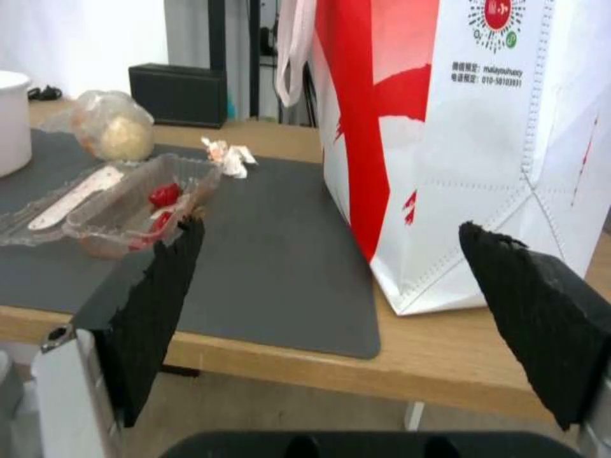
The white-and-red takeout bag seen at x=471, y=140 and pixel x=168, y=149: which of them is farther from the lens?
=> pixel x=168, y=149
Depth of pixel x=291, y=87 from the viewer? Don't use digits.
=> thirteen inches
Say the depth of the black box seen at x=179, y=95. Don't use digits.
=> thirty inches
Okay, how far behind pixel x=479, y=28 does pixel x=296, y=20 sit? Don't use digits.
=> three inches
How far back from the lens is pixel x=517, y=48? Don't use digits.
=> nine inches
